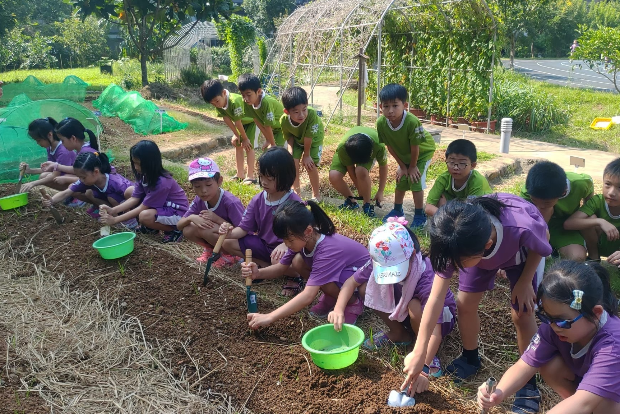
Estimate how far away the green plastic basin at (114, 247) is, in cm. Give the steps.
Edge pixels: (92, 246), (136, 235)
Physical span ≈ 34.3 cm
Span in the image = sqrt((136 - 92)^2 + (246 - 235)^2) = 45 px
Focal length ≈ 470 px
Distance from the camera = focal length * physical span / span in the image = 470 * 34.3 / 45 = 358.2 cm
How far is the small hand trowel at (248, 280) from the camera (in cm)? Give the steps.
Edge pixels: (248, 249), (252, 313)
Physical span ≈ 37.7 cm
Span in the image = sqrt((252 - 248)^2 + (313 - 249)^2) = 64 px
Distance from the camera = focal length * physical span / span in the image = 470 * 37.7 / 64 = 276.9 cm
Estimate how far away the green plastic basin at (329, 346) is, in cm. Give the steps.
Edge pixels: (301, 341), (363, 341)
Physical span ≈ 32.0 cm
Span in the image = 363 - 301 = 62 px
Distance from the camera = focal length * physical span / span in the image = 470 * 32.0 / 62 = 242.6 cm
